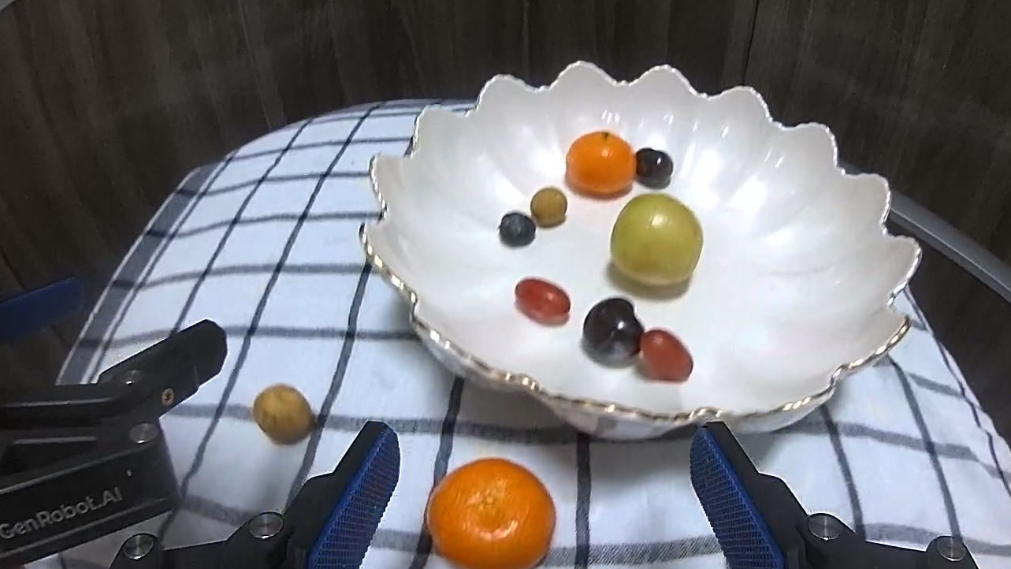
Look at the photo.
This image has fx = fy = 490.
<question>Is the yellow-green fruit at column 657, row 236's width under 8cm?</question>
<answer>yes</answer>
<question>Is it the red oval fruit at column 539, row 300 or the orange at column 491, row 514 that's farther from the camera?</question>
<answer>Between the red oval fruit at column 539, row 300 and the orange at column 491, row 514, the one lying at greater depth is the red oval fruit.</answer>
